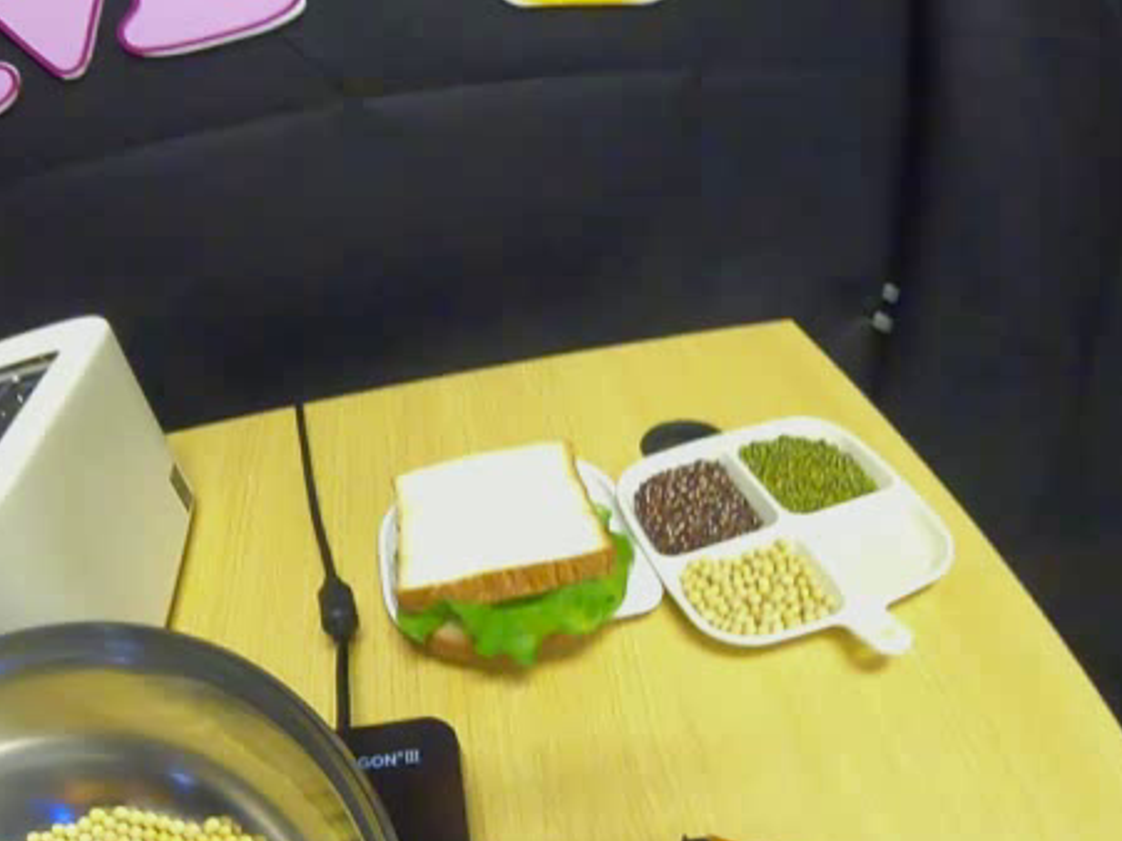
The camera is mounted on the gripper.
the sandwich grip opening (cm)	10.7
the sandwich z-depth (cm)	36.1
